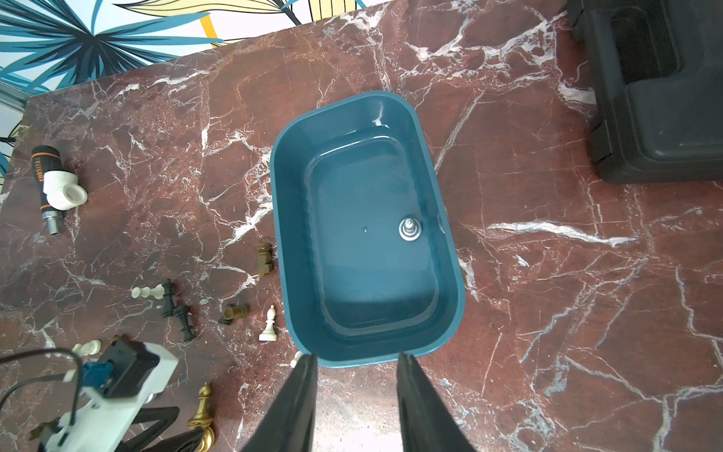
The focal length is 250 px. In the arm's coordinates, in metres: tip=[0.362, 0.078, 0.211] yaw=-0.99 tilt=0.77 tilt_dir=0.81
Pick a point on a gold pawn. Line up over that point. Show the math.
Gold pawn: pixel (202, 419)
Where the gripper would land: (393, 324)
Error right in the picture ≈ -0.227 m
Error up in the picture ≈ -0.106 m
Picture right, in the arm's axes = (cos(yaw), sin(yaw)) = (cos(-0.99), sin(-0.99)) = (0.549, -0.836)
Picture up, in the arm's axes = (-sin(yaw), cos(yaw)) = (0.836, 0.549)
Move = error right * picture right + error up * picture up = -0.227 * (0.549, -0.836) + (-0.106) * (0.836, 0.549) = (-0.213, 0.132) m
Target = tip + move = (0.362, 0.078) + (-0.213, 0.132) = (0.149, 0.210) m
Length of the move = sqrt((-0.213)^2 + 0.132^2) = 0.251 m
Lined up before the move (within 0.02 m)? 0.251 >= 0.02, so no
